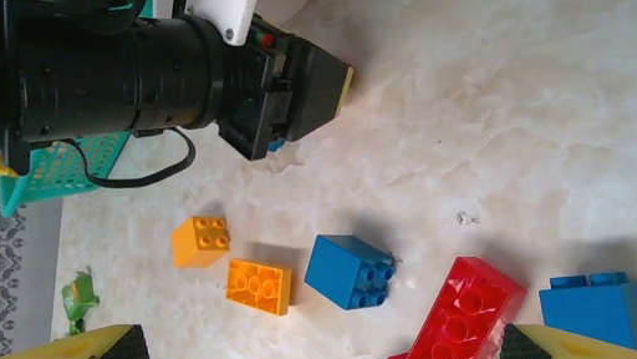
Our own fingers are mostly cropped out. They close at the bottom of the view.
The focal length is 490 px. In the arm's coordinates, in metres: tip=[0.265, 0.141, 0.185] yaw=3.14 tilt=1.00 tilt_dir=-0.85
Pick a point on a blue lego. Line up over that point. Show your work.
Blue lego: pixel (348, 271)
Going straight down, the gripper lands at: (586, 310)
Gap right in the image ≈ -0.124 m
Gap up in the image ≈ 0.017 m
Image right, in the arm's axes = (cos(yaw), sin(yaw)) = (cos(3.14), sin(3.14)) = (-1.000, 0.002)
Image up, in the arm's axes = (-sin(yaw), cos(yaw)) = (-0.002, -1.000)
Move = gap right × image right + gap up × image up = -0.124 × (-1.000, 0.002) + 0.017 × (-0.002, -1.000) = (0.124, -0.017) m
Target = tip + move = (0.265, 0.141) + (0.124, -0.017) = (0.389, 0.124) m
Length of the move = √(0.124² + (-0.017)²) = 0.125 m
Lined up to begin with (within 0.02 m)? 0.125 ≥ 0.02, so no
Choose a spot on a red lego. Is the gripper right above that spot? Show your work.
Red lego: pixel (459, 339)
Going straight down, the gripper lands at: (586, 310)
Gap right in the image ≈ -0.063 m
Gap up in the image ≈ -0.017 m
Image right, in the arm's axes = (cos(yaw), sin(yaw)) = (cos(3.14), sin(3.14)) = (-1.000, 0.002)
Image up, in the arm's axes = (-sin(yaw), cos(yaw)) = (-0.002, -1.000)
Move = gap right × image right + gap up × image up = -0.063 × (-1.000, 0.002) + (-0.017) × (-0.002, -1.000) = (0.063, 0.017) m
Target = tip + move = (0.265, 0.141) + (0.063, 0.017) = (0.328, 0.158) m
Length of the move = √(0.063² + 0.017²) = 0.065 m
Lined up (within 0.02 m)? 0.065 ≥ 0.02, so no
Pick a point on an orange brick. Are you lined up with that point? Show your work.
Orange brick: pixel (199, 239)
Going straight down, the gripper lands at: (586, 310)
Gap right in the image ≈ -0.289 m
Gap up in the image ≈ 0.045 m
Image right, in the arm's axes = (cos(yaw), sin(yaw)) = (cos(3.14), sin(3.14)) = (-1.000, 0.002)
Image up, in the arm's axes = (-sin(yaw), cos(yaw)) = (-0.002, -1.000)
Move = gap right × image right + gap up × image up = -0.289 × (-1.000, 0.002) + 0.045 × (-0.002, -1.000) = (0.289, -0.046) m
Target = tip + move = (0.265, 0.141) + (0.289, -0.046) = (0.554, 0.095) m
Length of the move = √(0.289² + (-0.046)²) = 0.293 m
Lined up (within 0.02 m)? 0.293 ≥ 0.02, so no
